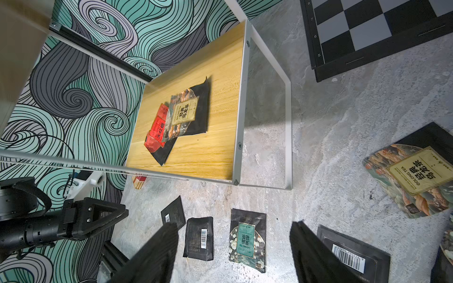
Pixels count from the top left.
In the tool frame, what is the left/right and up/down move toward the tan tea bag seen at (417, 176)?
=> The gripper should go 22.1 centimeters right and 3.4 centimeters down.
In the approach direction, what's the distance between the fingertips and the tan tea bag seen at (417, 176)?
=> Close to 9.0 centimeters.
